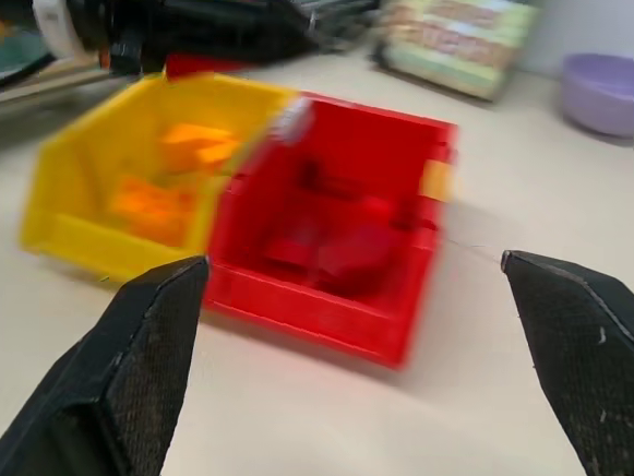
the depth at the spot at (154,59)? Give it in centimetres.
18.6 cm.

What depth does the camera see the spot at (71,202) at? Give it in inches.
10.0 in.

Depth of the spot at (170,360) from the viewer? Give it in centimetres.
7.8 cm.

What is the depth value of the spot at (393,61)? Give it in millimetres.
566 mm.

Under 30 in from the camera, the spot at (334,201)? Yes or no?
Yes.

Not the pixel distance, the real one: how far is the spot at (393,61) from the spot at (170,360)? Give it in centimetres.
56.6 cm.

